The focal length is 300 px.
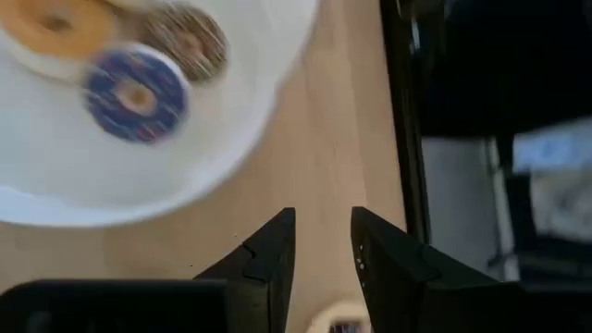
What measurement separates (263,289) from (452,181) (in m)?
0.30

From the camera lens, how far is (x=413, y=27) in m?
0.27

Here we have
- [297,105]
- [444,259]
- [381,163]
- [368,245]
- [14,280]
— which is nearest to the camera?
[444,259]

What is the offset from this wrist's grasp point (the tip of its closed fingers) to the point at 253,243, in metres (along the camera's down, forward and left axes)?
(0.000, -0.035, 0.021)

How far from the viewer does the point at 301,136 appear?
0.741ft

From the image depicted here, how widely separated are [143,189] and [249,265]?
4.44 inches

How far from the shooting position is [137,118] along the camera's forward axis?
0.15 metres

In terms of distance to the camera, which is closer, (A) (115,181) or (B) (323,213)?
(A) (115,181)

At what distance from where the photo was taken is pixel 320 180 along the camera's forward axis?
232 millimetres

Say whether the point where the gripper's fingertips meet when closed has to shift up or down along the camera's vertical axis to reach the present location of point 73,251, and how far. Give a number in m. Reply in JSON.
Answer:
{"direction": "down", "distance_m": 0.023}

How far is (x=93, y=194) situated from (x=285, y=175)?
0.12 m

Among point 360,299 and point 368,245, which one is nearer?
point 368,245

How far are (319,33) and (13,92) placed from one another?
195 mm

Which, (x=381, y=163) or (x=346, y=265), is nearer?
(x=346, y=265)

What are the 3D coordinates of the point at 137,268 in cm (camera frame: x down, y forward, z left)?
(5.5, 16.5, 8.9)

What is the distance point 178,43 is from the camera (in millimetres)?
160

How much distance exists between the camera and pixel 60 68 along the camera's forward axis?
14.1cm

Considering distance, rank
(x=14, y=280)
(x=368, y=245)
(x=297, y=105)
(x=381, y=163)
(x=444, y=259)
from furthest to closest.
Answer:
1. (x=381, y=163)
2. (x=297, y=105)
3. (x=14, y=280)
4. (x=368, y=245)
5. (x=444, y=259)

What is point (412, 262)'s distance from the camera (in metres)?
0.07

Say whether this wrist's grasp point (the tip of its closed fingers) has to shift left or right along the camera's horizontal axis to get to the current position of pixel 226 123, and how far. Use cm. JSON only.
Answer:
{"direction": "left", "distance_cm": 5.2}

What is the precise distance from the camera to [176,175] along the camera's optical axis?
0.530 ft

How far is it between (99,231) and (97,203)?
27mm

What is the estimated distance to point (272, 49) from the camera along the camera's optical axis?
0.20 metres

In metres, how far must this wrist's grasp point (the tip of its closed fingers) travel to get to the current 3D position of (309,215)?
0.12

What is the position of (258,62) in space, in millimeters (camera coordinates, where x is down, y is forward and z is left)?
(-69, 193, 26)

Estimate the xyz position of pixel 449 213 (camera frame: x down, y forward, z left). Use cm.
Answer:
(4.4, 29.7, -15.0)

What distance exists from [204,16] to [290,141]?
3.82 inches
